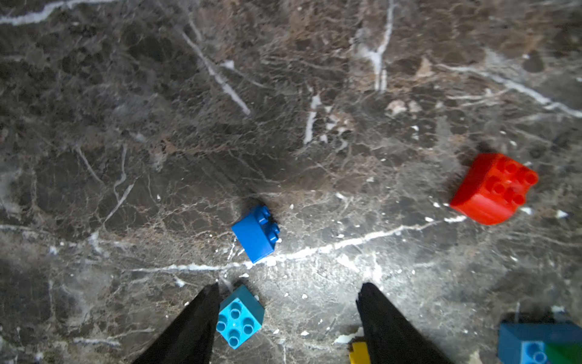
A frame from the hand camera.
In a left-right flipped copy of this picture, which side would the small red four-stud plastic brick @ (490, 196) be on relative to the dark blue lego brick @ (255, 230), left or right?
left
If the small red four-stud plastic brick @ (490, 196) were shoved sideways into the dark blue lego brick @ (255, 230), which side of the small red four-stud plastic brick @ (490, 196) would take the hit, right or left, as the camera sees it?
left
